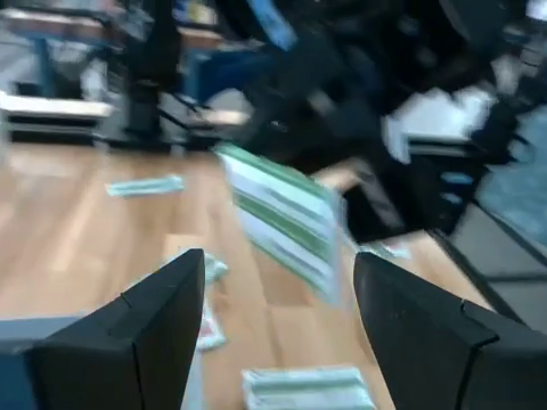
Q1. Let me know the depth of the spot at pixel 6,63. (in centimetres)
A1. ~268.1 centimetres.

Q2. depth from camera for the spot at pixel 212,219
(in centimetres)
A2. ~43.5 centimetres.

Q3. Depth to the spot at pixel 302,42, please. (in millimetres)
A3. ~182 millimetres.

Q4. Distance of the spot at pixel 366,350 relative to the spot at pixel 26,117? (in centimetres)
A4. ~59.2 centimetres.

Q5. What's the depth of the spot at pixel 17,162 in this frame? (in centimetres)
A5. ~47.3 centimetres.

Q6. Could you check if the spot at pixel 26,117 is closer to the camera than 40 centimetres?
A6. No.

